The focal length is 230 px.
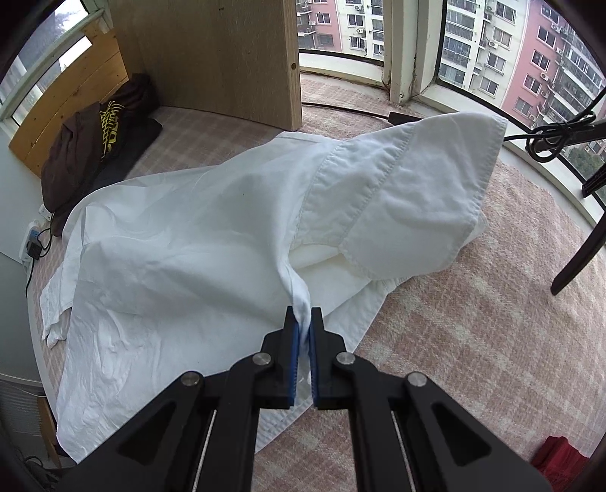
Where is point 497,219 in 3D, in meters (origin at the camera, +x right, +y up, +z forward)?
(0.161, 0.028, 0.144)

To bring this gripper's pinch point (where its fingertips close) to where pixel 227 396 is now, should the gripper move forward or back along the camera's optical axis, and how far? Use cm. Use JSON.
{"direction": "back", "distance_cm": 7.1}

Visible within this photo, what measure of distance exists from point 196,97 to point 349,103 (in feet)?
0.722

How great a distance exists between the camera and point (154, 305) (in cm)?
14.3

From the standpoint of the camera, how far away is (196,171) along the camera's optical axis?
210 mm

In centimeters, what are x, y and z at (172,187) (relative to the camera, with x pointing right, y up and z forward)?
(-13.2, 6.5, 20.3)

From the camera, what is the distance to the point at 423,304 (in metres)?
0.135

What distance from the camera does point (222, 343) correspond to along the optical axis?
13.3 centimetres

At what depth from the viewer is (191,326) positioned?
0.462 feet

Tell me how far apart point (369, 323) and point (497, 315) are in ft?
0.322

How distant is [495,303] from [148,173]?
389 mm

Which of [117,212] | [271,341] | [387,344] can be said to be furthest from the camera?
[117,212]

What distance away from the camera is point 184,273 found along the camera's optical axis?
0.453 ft

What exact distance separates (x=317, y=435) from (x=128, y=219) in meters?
0.248

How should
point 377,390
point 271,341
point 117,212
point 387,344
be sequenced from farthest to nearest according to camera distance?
point 117,212, point 387,344, point 271,341, point 377,390

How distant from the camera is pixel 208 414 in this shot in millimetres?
61

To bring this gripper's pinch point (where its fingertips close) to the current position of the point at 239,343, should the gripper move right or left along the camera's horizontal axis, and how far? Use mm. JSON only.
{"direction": "left", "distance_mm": 40}

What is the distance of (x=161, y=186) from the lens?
21.0cm

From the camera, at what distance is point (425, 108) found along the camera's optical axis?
0.202 metres

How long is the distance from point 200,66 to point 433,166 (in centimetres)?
29.8

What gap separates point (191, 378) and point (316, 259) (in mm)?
96

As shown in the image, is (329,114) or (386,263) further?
(329,114)

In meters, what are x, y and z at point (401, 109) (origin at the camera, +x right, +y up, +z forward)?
(0.108, 0.158, 0.206)

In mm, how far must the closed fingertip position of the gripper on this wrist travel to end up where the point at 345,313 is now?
26

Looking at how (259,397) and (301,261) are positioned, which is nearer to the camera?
(259,397)

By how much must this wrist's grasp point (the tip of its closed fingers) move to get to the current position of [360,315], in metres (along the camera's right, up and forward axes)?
(0.034, -0.002, 0.008)

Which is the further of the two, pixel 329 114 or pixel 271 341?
pixel 329 114
